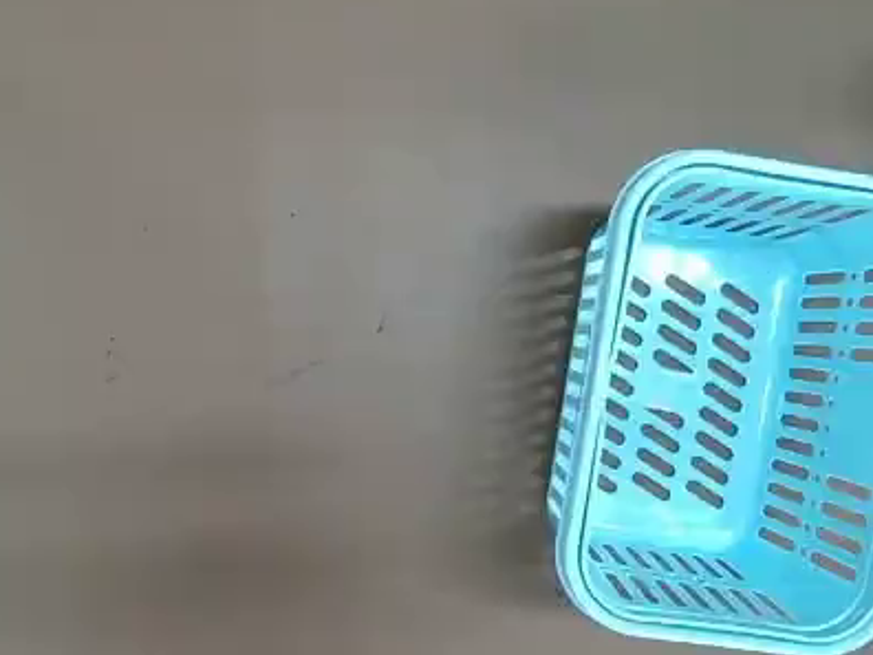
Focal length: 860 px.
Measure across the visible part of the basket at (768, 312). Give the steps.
Physical size ≈ 27.2 cm
Edge pixels: (712, 643), (792, 164)
Apparent size = √((792 - 712)² + (643 - 164)²) = 486 px
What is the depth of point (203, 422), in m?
0.616
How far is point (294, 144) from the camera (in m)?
0.603
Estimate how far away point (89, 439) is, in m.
0.614
